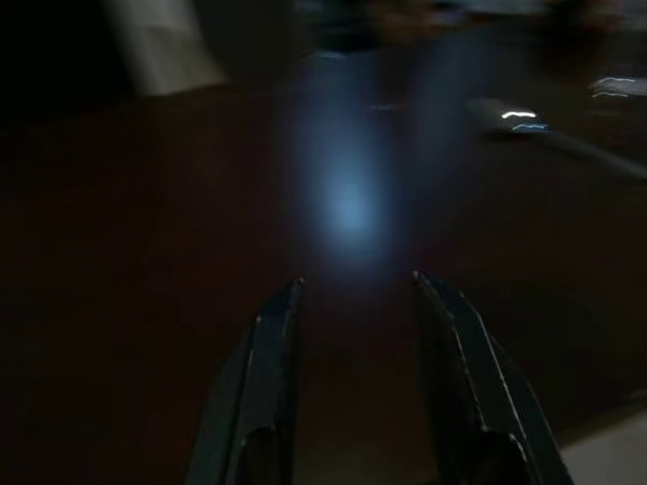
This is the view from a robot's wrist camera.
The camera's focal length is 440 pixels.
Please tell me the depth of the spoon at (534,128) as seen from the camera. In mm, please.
Somewhere near 450 millimetres.
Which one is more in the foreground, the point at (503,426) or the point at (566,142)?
The nearer one is the point at (503,426).
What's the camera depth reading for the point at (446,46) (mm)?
Its depth is about 840 millimetres.
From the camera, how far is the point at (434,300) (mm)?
95 millimetres.
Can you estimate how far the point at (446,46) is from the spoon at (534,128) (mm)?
About 465 millimetres.
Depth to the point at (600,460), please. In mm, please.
Depth: 202 millimetres.
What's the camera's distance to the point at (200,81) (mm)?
I'd estimate 855 millimetres.
